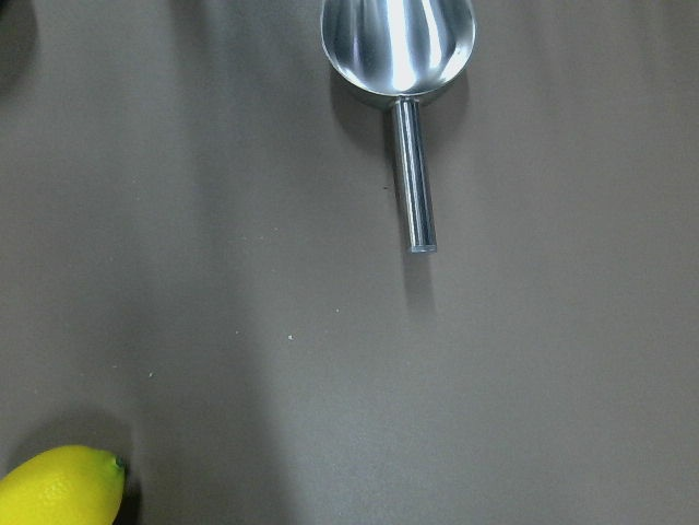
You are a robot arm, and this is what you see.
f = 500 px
[request] what is distance of the spot at 421,454 to the camera
A: 10.2 centimetres
B: 34.7 centimetres
C: 18.8 centimetres
D: 64.0 centimetres
[reply] B
[request] what is distance of the spot at 461,451 to the camera
A: 68.5 centimetres
B: 264.8 centimetres
C: 134.7 centimetres
D: 34.8 centimetres
[reply] D
[request] what is distance of the spot at 287,363 to the camera
A: 34.5 centimetres
B: 52.2 centimetres
C: 78.9 centimetres
[reply] A
[request] what is distance of the spot at 558,468 to the camera
A: 35.1 centimetres
B: 17.6 centimetres
C: 70.0 centimetres
D: 8.8 centimetres
[reply] A
[request] what is distance of the spot at 250,85 to the camera
A: 69.8 centimetres
B: 140.8 centimetres
C: 34.6 centimetres
D: 284.0 centimetres
[reply] C
[request] what is distance of the spot at 127,439 to the camera
A: 34.0 centimetres
B: 21.6 centimetres
C: 8.7 centimetres
D: 13.7 centimetres
[reply] A
